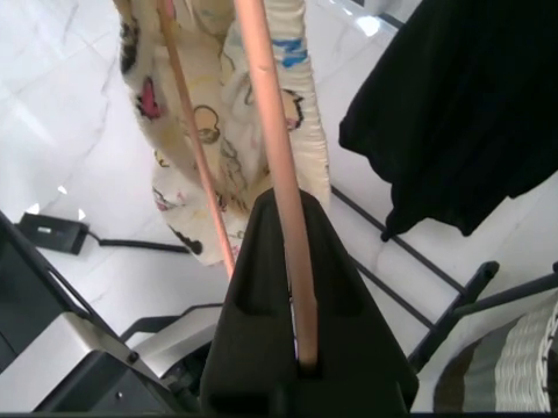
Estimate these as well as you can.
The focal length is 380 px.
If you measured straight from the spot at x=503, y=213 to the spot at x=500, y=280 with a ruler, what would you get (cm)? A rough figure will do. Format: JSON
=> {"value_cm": 22}
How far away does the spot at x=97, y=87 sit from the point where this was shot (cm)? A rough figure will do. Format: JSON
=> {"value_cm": 138}
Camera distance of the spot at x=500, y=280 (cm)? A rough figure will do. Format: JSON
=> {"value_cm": 112}
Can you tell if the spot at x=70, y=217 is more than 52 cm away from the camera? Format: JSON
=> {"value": true}
